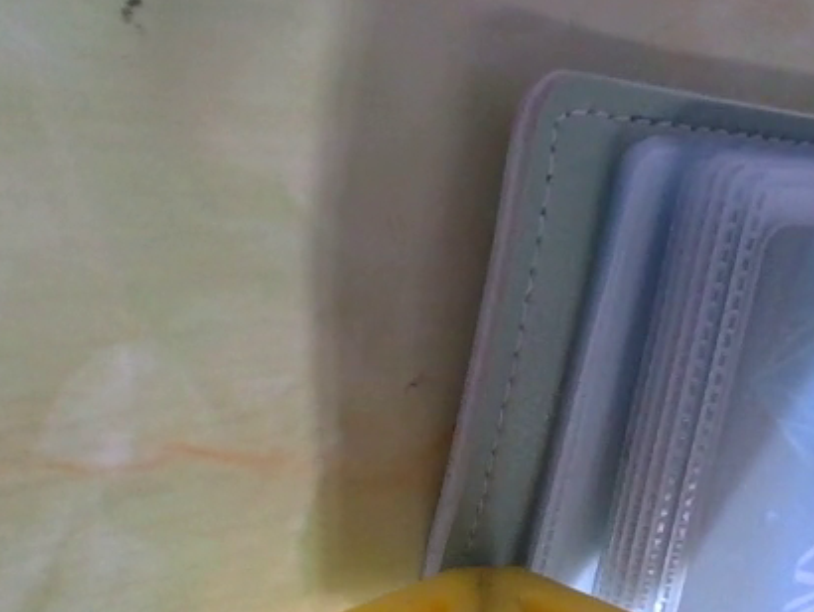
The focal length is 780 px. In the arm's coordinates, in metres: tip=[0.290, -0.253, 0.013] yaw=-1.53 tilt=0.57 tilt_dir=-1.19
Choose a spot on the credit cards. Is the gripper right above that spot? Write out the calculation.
Credit cards: pixel (813, 418)
Where the gripper would land: (483, 561)
Error right in the picture: about 0.040 m
Error up in the picture: about 0.015 m
Picture right, in the arm's axes = (cos(yaw), sin(yaw)) = (cos(-1.53), sin(-1.53)) = (0.041, -0.999)
Picture up, in the arm's axes = (-sin(yaw), cos(yaw)) = (0.999, 0.041)
Move = error right * picture right + error up * picture up = 0.040 * (0.041, -0.999) + 0.015 * (0.999, 0.041) = (0.017, -0.039) m
New position = tip + move = (0.290, -0.253) + (0.017, -0.039) = (0.307, -0.292) m
Length of the move = sqrt(0.017^2 + (-0.039)^2) = 0.043 m
Lined up (within 0.02 m)? 0.043 >= 0.02, so no
